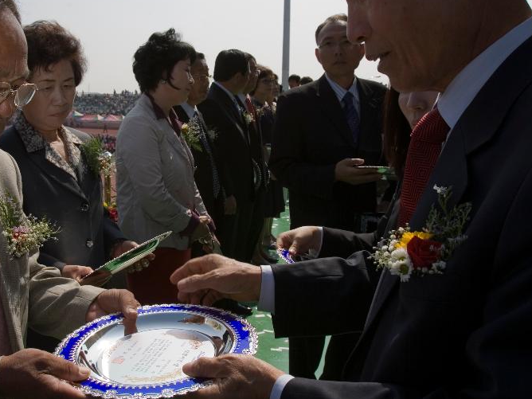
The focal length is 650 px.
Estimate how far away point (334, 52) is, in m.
2.534
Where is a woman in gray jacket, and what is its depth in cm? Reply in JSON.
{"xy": [158, 191], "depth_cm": 248.4}
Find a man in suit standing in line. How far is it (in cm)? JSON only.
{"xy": [328, 161], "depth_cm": 251.0}
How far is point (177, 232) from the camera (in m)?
2.543
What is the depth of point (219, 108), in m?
3.292
